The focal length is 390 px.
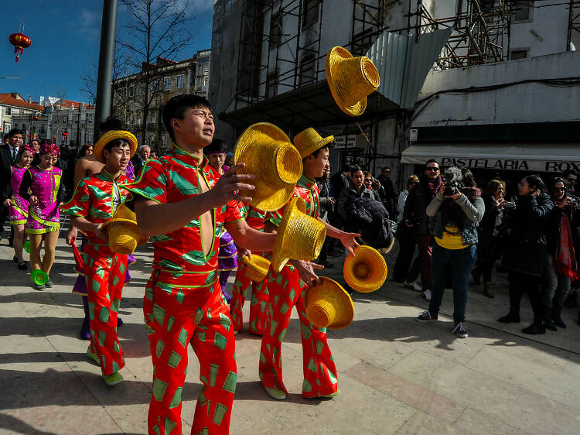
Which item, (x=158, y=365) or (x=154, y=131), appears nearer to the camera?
(x=158, y=365)

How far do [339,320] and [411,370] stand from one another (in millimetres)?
1766

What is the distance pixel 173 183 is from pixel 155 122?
5476 centimetres

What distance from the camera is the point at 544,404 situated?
9.94 feet

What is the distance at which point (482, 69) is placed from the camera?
10633 mm

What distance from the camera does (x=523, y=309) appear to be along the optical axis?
5.63 metres

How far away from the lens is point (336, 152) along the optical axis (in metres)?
14.8

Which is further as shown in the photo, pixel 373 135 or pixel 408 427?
pixel 373 135

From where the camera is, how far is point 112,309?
3.07 m

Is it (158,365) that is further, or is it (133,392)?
(133,392)

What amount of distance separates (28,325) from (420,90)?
11034mm

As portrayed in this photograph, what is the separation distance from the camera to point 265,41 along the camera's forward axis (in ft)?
64.0

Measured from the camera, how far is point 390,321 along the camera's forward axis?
4.78m

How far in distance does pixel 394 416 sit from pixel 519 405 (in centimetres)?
109

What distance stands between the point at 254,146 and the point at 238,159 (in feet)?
0.43

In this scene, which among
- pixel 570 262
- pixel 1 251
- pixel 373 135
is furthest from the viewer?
pixel 373 135

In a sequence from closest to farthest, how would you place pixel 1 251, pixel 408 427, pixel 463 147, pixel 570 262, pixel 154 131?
1. pixel 408 427
2. pixel 570 262
3. pixel 1 251
4. pixel 463 147
5. pixel 154 131

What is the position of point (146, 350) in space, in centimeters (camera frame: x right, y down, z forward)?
(-132, 122, 357)

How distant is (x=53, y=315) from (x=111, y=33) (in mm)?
3436

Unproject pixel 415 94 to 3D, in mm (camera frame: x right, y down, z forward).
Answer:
(3687, -3619, 11422)

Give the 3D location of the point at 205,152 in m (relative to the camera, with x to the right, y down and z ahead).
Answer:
(-1.17, -0.89, 5.36)

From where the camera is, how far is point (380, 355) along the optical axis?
3729 mm

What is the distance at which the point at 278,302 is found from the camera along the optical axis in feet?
9.41
